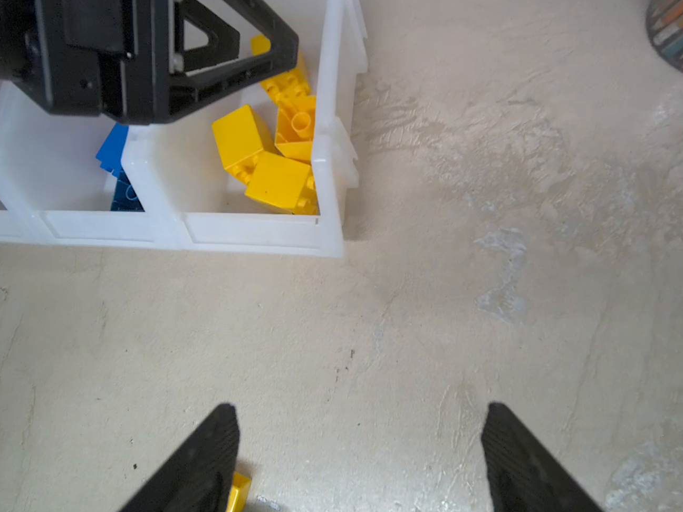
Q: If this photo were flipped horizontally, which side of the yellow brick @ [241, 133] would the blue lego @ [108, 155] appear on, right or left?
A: Right.
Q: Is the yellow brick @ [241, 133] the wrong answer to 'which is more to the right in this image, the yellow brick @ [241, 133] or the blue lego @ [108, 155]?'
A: No.
